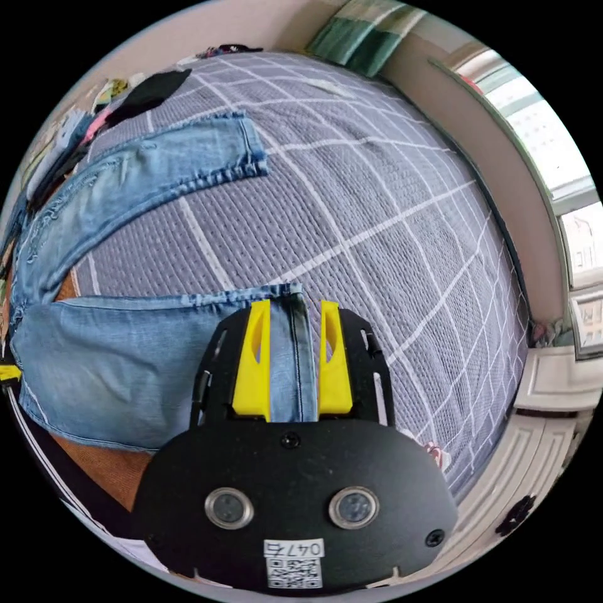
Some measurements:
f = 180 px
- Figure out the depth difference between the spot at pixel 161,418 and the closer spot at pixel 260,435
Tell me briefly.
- by 0.105 m
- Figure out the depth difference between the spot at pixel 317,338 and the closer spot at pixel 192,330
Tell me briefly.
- by 0.042 m
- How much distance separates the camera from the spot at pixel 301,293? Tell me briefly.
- Somewhere near 0.210 m.
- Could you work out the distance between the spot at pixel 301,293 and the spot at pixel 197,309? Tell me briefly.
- Looks like 0.125 m.
